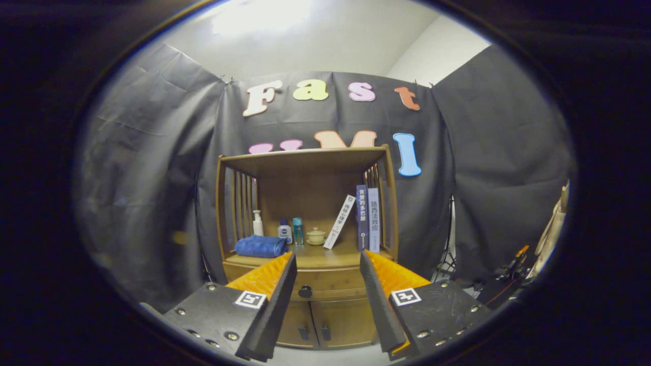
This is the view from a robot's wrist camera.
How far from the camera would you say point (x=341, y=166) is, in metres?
about 0.673m
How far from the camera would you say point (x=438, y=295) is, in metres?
about 0.054m
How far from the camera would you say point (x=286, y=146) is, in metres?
about 0.887m
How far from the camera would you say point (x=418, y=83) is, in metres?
about 1.112m
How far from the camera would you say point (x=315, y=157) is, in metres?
about 0.537m
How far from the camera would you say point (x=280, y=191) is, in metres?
about 0.788m
